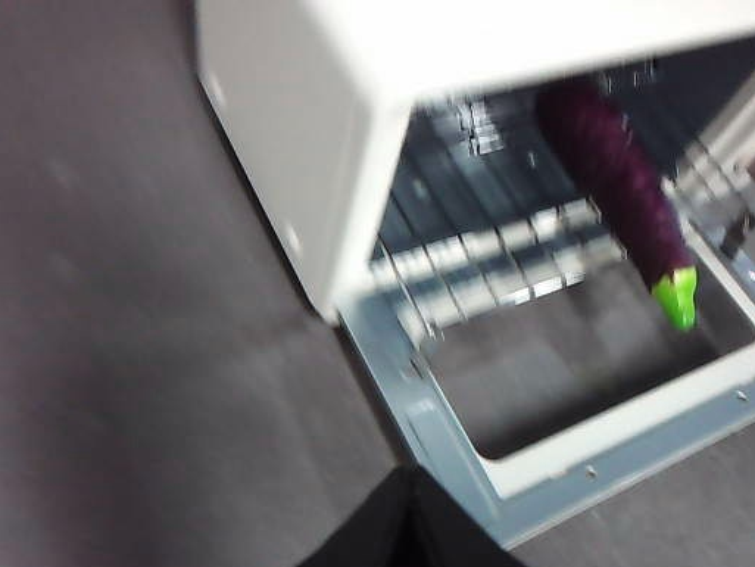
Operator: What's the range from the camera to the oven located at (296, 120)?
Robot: 31.2 centimetres
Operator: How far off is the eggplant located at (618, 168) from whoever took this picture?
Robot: 37.3 centimetres
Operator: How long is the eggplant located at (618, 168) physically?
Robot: 14.8 centimetres
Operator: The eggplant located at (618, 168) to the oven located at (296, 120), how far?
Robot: 18.0 centimetres
